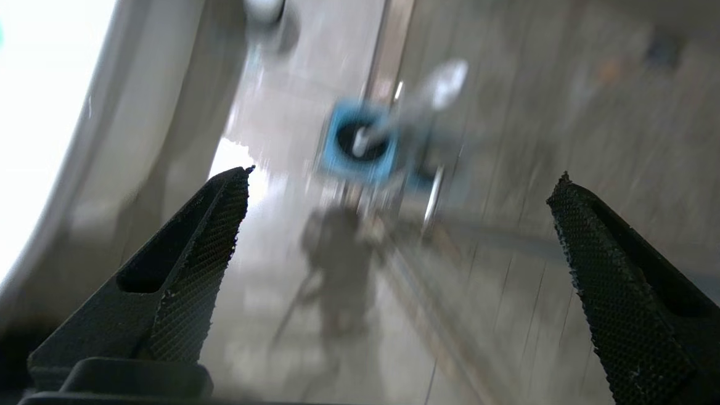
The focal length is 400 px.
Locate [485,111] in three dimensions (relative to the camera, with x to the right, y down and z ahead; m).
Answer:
(0.244, -0.176, 0.768)

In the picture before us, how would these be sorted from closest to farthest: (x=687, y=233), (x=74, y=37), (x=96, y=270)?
(x=74, y=37) → (x=96, y=270) → (x=687, y=233)

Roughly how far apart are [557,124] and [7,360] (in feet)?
3.225

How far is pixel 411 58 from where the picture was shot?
0.721m

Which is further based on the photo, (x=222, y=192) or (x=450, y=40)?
(x=450, y=40)

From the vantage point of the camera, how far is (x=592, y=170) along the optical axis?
823 millimetres

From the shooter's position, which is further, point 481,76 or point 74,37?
point 481,76

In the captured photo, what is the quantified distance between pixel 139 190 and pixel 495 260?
26.47 inches

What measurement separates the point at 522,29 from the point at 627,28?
0.865 feet

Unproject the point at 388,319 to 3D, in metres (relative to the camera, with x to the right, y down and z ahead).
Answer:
(0.055, 0.225, 0.761)

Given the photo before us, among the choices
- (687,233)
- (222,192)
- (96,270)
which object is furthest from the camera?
(687,233)

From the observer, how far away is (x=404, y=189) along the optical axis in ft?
1.867

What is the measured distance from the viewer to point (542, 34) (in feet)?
2.623

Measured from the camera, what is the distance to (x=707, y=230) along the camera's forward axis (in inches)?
34.10

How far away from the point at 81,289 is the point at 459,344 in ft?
2.207

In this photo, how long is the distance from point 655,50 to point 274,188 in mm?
877

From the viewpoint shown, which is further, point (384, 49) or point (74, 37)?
point (384, 49)

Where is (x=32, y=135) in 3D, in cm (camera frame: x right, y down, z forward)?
(-22.4, -4.6, 27.1)

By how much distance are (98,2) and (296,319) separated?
57.9cm

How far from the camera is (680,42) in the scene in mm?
881

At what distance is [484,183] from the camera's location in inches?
30.40

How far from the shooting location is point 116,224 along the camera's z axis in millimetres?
667

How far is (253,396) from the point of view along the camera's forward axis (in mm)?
701
